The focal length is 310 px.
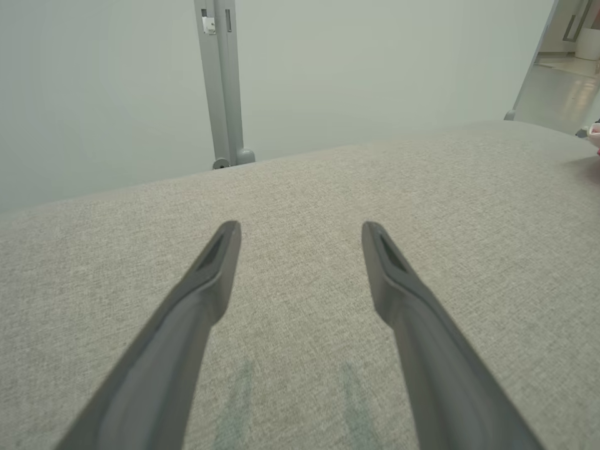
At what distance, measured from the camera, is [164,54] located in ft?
1.566

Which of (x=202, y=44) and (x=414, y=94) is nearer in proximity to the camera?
(x=202, y=44)

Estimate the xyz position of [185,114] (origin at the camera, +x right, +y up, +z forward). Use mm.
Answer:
(-207, 204, 544)

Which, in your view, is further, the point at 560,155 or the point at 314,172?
the point at 560,155

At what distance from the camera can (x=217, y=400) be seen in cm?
13.3

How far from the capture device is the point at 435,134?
443mm

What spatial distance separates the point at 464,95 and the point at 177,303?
1.025 m

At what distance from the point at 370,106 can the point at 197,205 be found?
2.033 ft

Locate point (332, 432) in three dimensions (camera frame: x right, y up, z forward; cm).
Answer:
(1.3, -8.5, 12.6)

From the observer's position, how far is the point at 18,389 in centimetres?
13.0

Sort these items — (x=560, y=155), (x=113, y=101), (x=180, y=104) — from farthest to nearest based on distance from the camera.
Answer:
(x=180, y=104)
(x=113, y=101)
(x=560, y=155)

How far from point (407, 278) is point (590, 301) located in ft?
0.615

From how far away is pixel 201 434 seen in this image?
0.123 m

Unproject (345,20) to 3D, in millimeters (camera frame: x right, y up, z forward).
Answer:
(94, 412, 595)

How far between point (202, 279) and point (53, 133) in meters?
0.559

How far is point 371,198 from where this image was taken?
0.880 feet

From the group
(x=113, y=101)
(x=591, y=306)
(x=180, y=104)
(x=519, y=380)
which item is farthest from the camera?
(x=180, y=104)

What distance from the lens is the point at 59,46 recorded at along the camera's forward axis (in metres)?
0.409

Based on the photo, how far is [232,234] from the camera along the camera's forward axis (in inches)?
3.72

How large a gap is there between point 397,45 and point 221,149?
46.4 centimetres

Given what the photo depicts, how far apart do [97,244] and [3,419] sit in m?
0.115

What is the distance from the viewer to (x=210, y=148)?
1.985ft

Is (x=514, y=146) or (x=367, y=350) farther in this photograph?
(x=514, y=146)
